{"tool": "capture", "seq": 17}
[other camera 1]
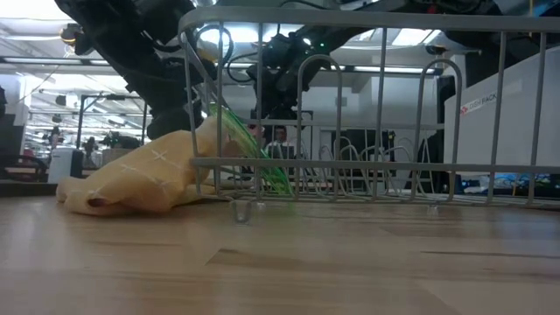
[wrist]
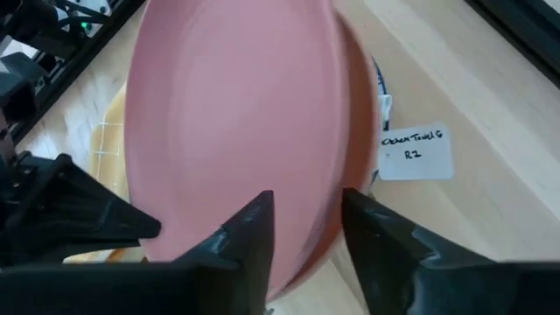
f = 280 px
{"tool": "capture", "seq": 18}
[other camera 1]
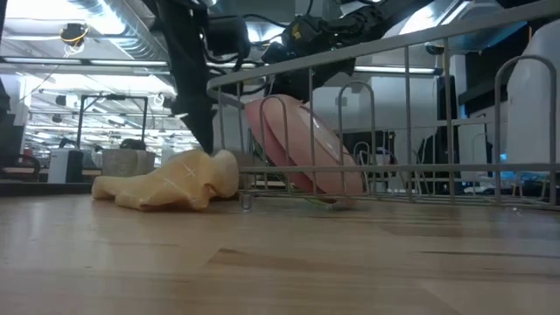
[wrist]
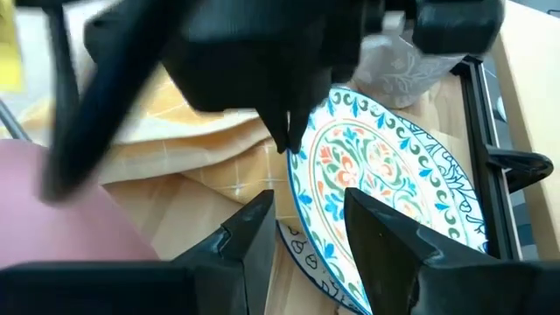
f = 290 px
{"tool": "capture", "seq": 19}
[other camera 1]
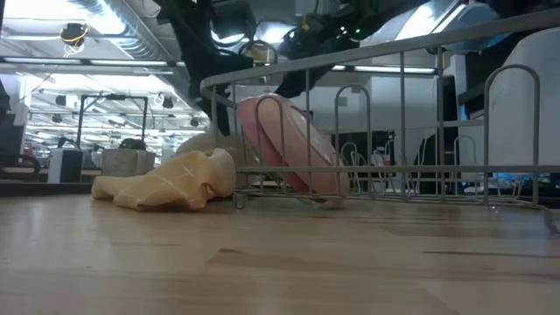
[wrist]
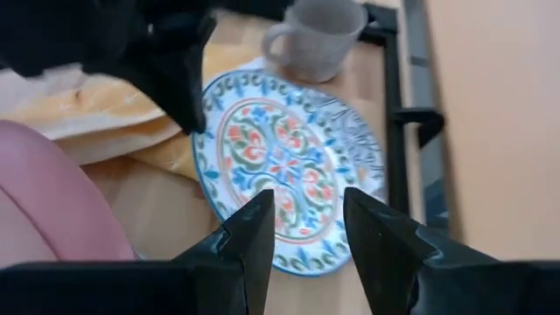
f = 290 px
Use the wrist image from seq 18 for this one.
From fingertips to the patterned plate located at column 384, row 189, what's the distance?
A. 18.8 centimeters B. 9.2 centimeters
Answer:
A. 18.8 centimeters
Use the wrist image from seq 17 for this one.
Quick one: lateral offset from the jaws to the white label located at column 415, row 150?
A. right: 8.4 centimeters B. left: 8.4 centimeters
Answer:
A. right: 8.4 centimeters
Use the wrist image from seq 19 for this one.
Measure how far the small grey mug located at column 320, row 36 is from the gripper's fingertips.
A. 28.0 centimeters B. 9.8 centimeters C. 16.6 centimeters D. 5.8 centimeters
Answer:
A. 28.0 centimeters
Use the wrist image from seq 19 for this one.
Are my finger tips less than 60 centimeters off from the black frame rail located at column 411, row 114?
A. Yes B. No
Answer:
A. Yes
